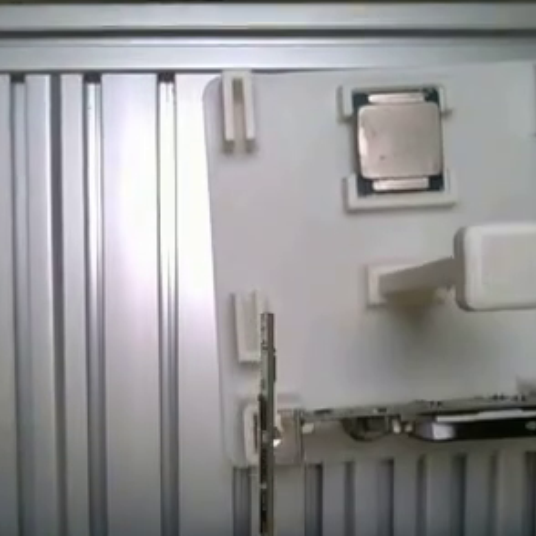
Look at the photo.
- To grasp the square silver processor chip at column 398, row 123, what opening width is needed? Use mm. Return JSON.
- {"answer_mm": 43}
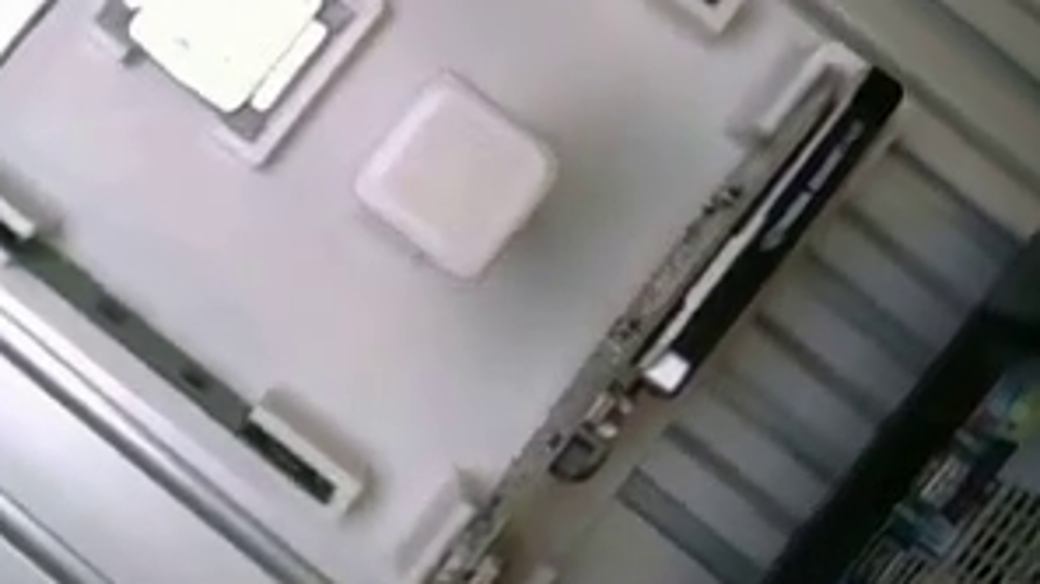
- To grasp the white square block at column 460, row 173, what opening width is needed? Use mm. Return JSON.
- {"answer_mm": 27}
